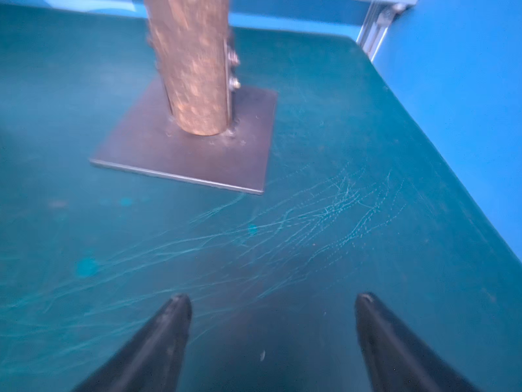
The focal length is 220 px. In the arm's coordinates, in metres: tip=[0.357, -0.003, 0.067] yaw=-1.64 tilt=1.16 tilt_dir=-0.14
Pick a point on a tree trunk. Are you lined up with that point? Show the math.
Tree trunk: at (191, 67)
Spot straight below the gripper: (262, 337)
Error right in the image ≈ -0.066 m
Error up in the image ≈ 0.152 m
Image right, in the arm's axes = (cos(yaw), sin(yaw)) = (cos(-1.64), sin(-1.64)) = (-0.069, -0.998)
Image up, in the arm's axes = (-sin(yaw), cos(yaw)) = (0.998, -0.069)
Move = error right × image right + error up × image up = -0.066 × (-0.069, -0.998) + 0.152 × (0.998, -0.069) = (0.156, 0.055) m
Goal = tip + move = (0.357, -0.003) + (0.156, 0.055) = (0.513, 0.052) m
Length of the move = √(0.156² + 0.055²) = 0.165 m
Lined up (within 0.02 m)? 0.165 ≥ 0.02, so no
